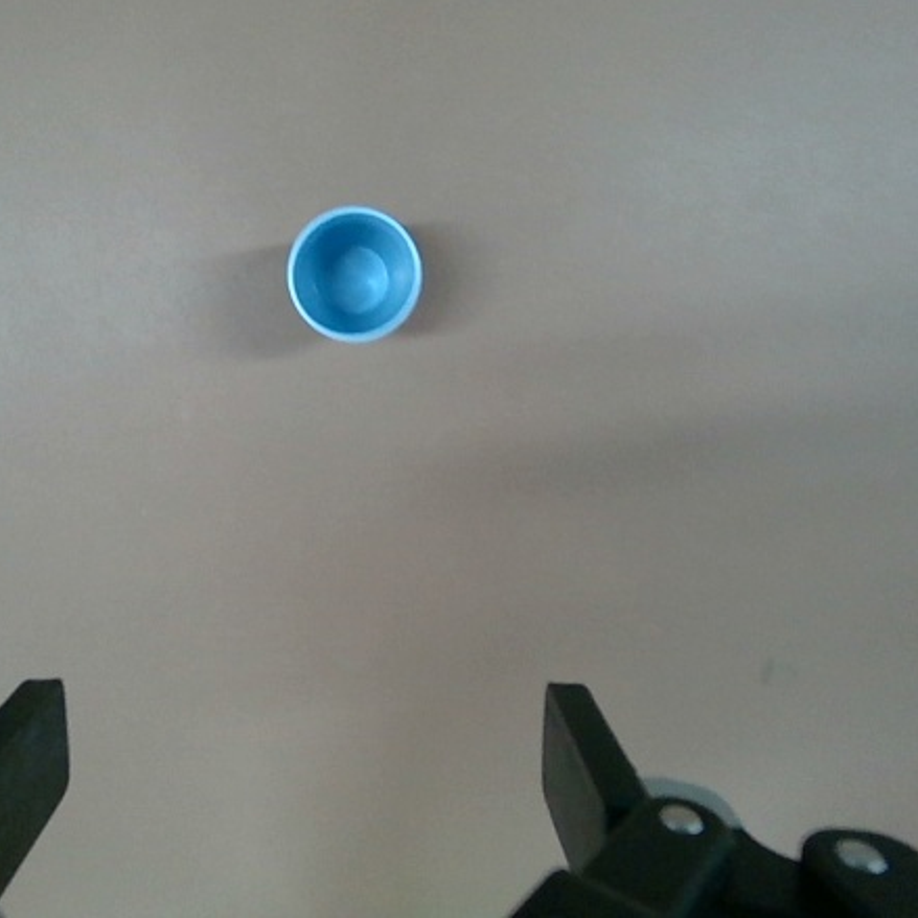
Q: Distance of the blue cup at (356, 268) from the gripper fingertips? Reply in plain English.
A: The blue cup at (356, 268) sits 0.435 m from the gripper's fingertips.
